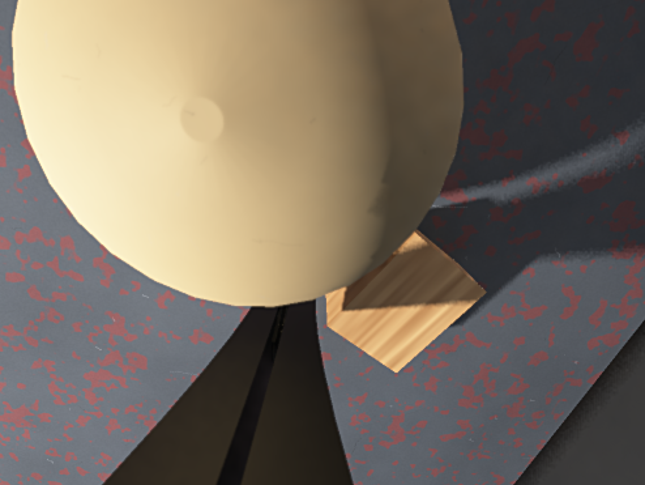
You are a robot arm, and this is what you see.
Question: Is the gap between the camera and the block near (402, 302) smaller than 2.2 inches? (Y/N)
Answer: N.

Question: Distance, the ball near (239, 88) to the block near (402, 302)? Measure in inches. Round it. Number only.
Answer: 3

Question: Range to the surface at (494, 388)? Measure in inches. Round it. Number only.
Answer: 5

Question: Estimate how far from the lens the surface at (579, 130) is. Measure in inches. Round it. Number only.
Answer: 3

